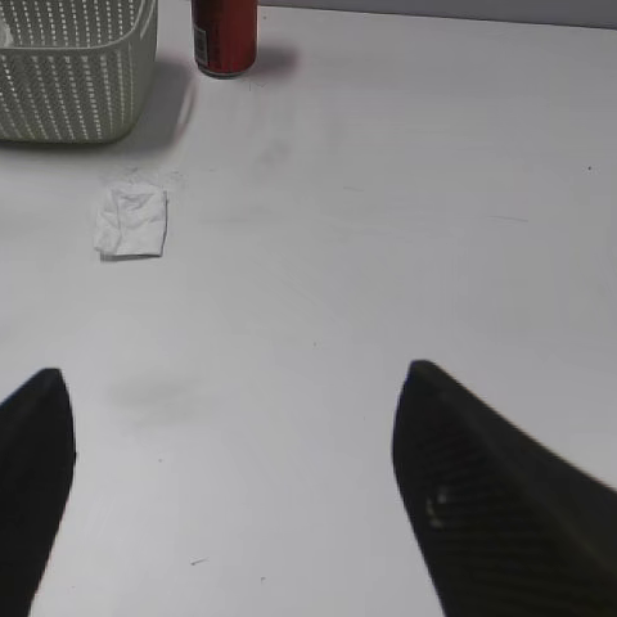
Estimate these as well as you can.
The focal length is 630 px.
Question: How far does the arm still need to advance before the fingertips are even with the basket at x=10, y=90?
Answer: around 14.5 inches

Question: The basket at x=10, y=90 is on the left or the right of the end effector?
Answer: left

